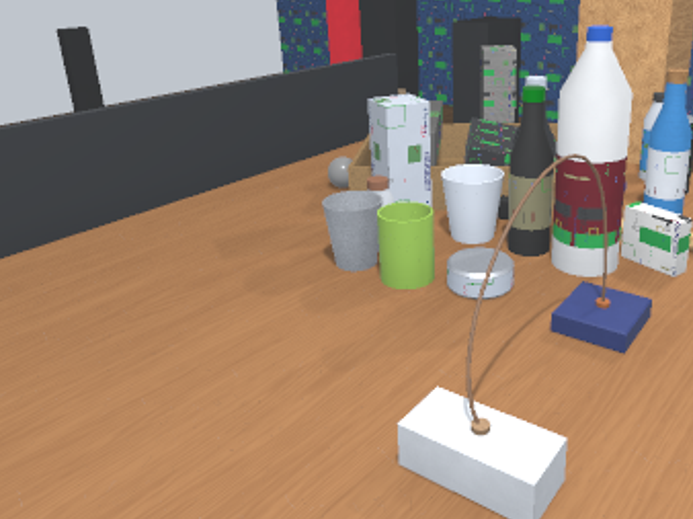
> Guess how far the mug at (406, 245) is from the lens. In centimetres, please. Digits only.
80.3
> Which sits in front relative to the camera, the point at (493, 150) or the point at (571, 87)?
point at (571, 87)
> Is the distance from the camera to the box at (402, 146) greater than the distance to the point at (618, 226)? True or false?
true
> Tell me if the bottle at (669, 148) is nearer to the camera than 200 centimetres. True or false?
true
